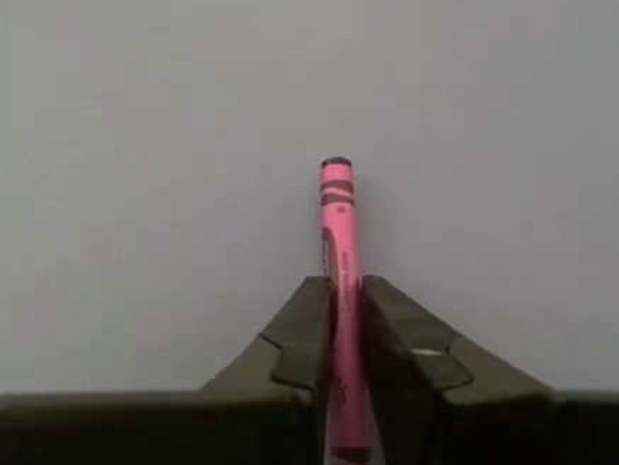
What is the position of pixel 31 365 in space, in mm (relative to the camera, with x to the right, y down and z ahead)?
(-67, 32, 111)

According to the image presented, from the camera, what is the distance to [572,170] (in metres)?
0.116

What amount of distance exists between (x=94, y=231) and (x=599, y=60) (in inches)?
5.84

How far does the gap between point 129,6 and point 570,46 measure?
14.3 centimetres

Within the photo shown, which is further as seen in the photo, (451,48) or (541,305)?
(451,48)

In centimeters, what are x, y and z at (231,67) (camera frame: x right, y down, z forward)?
(-2.4, -5.1, 14.3)

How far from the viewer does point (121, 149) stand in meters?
0.134

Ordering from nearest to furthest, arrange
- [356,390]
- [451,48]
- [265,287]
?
[356,390] → [265,287] → [451,48]

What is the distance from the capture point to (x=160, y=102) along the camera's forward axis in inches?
5.52

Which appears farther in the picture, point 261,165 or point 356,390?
point 261,165

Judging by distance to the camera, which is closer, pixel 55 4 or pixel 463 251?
pixel 463 251

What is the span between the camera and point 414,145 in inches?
4.89

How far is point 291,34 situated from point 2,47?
4.06 inches

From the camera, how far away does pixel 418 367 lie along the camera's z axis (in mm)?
69

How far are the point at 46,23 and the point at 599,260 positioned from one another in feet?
0.618

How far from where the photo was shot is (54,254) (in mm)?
123

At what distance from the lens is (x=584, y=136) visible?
120 millimetres

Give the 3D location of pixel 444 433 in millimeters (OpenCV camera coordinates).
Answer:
(19, 28, 64)

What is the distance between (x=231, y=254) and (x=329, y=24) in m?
0.081

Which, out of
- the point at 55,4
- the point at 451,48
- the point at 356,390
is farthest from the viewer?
the point at 55,4

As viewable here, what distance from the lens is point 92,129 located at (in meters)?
0.139

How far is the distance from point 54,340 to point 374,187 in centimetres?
8.9

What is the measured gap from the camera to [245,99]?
0.449 ft
